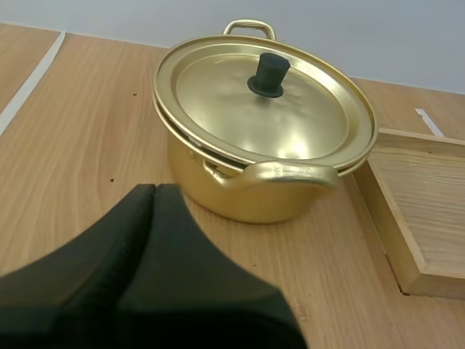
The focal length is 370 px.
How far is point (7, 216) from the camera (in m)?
0.250
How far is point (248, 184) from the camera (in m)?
0.208
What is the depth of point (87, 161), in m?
0.305
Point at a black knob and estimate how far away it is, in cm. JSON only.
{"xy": [270, 74], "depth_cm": 27.2}
